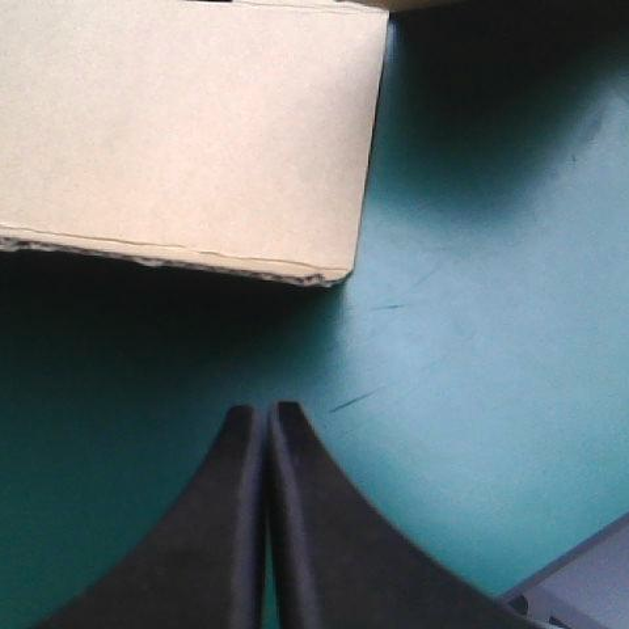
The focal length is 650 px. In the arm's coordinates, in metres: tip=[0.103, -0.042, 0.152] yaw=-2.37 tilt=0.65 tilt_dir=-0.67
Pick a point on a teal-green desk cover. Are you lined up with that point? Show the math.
Teal-green desk cover: pixel (36, 399)
Where the gripper would land if lowered straight down: (291, 456)
Offset right in the image ~ -0.085 m
Offset up in the image ~ 0.021 m
Image right, in the arm's axes = (cos(yaw), sin(yaw)) = (cos(-2.37), sin(-2.37)) = (-0.717, -0.697)
Image up, in the arm's axes = (-sin(yaw), cos(yaw)) = (0.697, -0.717)
Move = offset right * image right + offset up * image up = -0.085 * (-0.717, -0.697) + 0.021 * (0.697, -0.717) = (0.076, 0.044) m
New position = tip + move = (0.103, -0.042) + (0.076, 0.044) = (0.179, 0.002) m
Distance to move = sqrt(0.076**2 + 0.044**2) = 0.088 m
Lined up (within 0.02 m)? 0.088 >= 0.02, so no
